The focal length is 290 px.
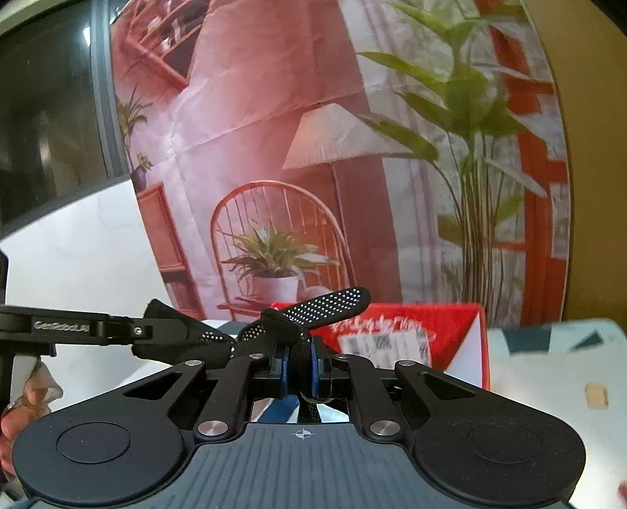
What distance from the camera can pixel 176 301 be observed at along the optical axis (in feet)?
3.564

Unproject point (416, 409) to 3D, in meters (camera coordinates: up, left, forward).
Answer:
(-0.036, -0.030, 0.067)

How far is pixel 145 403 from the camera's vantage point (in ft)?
0.201

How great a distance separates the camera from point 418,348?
1.246 feet

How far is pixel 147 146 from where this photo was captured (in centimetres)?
83.8

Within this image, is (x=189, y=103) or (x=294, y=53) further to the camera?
(x=189, y=103)

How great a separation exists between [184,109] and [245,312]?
0.664 m

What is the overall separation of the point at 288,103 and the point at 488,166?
452mm

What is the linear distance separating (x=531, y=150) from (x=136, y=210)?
1.397 metres

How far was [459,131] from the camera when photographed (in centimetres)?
45.9

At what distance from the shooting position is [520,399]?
0.298 meters

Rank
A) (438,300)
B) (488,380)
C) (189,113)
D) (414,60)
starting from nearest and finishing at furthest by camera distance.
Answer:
1. (488,380)
2. (414,60)
3. (438,300)
4. (189,113)

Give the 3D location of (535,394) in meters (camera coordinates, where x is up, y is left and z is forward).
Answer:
(-0.170, -0.334, 0.291)

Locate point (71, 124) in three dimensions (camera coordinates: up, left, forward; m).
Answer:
(0.785, 1.205, 1.028)

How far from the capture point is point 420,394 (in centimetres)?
6.8

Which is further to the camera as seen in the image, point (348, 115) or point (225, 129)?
point (225, 129)

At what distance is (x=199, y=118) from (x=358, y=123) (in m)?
0.453

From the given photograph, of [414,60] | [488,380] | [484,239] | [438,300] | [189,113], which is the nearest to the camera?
[488,380]

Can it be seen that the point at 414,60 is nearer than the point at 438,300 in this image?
Yes

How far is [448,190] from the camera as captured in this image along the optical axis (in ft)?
1.710

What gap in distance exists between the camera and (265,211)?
29.13 inches

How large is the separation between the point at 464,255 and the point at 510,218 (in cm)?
13.2

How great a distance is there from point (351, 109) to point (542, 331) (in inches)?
23.06
